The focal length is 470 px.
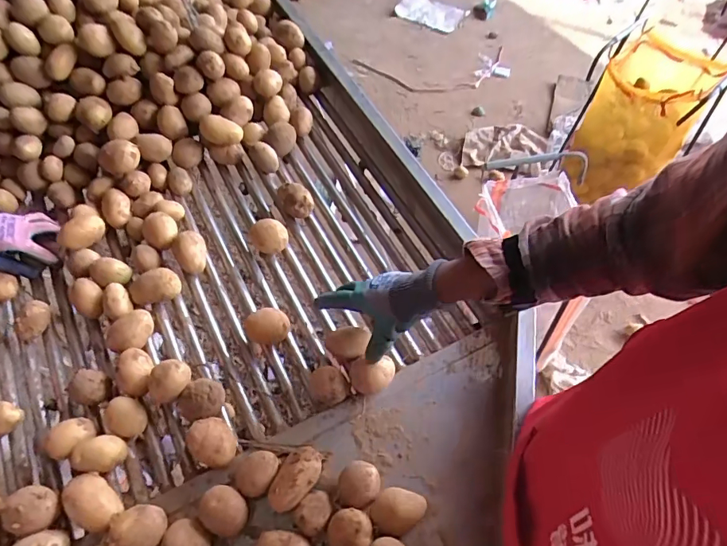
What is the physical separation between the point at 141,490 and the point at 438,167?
1.26 meters

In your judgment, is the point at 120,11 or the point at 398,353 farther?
the point at 120,11

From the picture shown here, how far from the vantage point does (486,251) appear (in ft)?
1.69

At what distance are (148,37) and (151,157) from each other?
0.616 ft

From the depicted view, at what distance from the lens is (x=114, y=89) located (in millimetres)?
757

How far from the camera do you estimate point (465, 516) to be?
58.2cm

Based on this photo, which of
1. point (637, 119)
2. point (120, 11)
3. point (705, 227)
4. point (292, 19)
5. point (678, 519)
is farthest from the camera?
point (637, 119)

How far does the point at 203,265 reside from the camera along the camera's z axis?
28.11 inches

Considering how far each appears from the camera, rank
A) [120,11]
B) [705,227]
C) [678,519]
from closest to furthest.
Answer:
[678,519]
[705,227]
[120,11]

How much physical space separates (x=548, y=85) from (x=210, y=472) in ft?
5.49

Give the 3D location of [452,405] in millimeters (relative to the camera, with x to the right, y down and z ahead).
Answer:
(122, 182, 654)

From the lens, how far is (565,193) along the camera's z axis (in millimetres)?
935

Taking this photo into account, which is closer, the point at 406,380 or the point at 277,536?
the point at 277,536

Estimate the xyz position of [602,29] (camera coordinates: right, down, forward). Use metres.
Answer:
(1.004, -1.024, 1.994)

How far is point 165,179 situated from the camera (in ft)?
2.58

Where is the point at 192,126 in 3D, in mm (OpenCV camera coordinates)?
(-287, -244, 795)

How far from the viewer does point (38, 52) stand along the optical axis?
2.413 feet

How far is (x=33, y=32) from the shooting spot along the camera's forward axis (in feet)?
2.41

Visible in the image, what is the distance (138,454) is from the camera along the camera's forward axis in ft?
1.99

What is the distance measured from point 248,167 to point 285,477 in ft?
1.63

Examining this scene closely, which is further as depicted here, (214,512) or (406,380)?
(406,380)

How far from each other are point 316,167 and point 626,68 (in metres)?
0.91

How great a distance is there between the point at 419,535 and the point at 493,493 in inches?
4.52
